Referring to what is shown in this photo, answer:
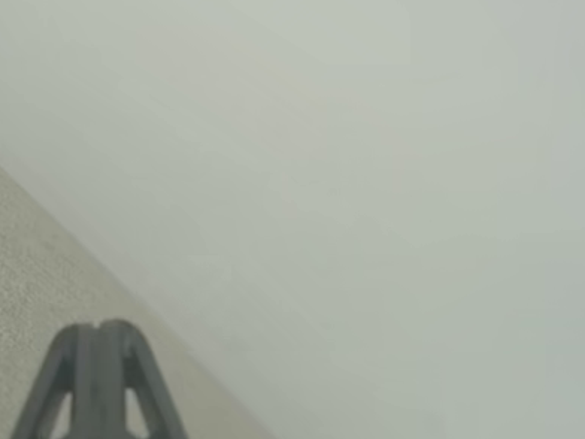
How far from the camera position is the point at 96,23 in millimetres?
557

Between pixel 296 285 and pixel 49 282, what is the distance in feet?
1.205

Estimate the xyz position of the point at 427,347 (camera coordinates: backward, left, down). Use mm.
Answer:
(-758, -131, 126)

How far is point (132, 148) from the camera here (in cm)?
60.9

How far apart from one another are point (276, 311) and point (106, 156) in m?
0.224

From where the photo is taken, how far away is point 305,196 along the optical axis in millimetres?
655

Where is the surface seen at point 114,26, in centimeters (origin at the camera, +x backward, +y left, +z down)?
(-56.1, 13.5, -14.9)

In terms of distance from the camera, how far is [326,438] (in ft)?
2.629

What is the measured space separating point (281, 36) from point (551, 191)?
27.8 cm

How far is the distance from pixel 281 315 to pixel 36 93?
30.8 cm

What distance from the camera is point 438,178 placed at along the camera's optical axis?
669mm

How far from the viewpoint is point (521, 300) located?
746 millimetres

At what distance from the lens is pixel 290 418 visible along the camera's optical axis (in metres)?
0.781

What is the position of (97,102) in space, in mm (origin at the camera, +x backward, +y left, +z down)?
(-585, 156, -96)

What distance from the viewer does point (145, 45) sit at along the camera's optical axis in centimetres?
57.1

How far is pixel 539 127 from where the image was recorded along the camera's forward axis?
66.1cm
